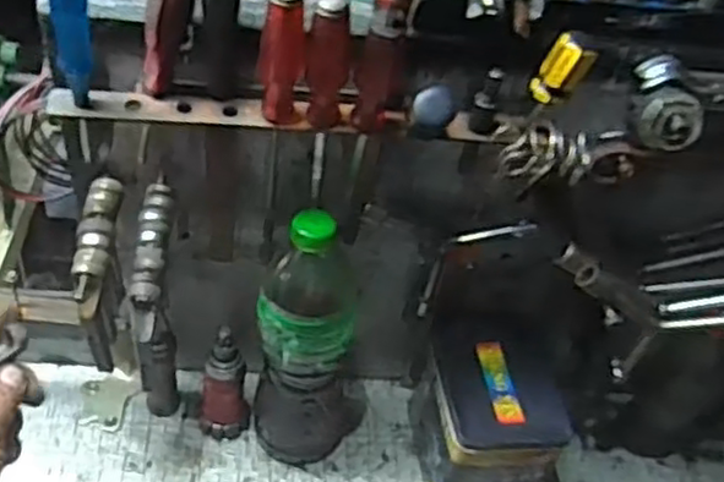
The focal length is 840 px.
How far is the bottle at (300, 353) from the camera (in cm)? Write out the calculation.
Opposite edges: (308, 209), (306, 465)
True span ≈ 21.1 cm
Span in the image = √((308 - 306)² + (465 - 209)²) = 256 px
Distance from the camera = focal length · true span / span in the image = 840 · 21.1 / 256 = 69.2 cm
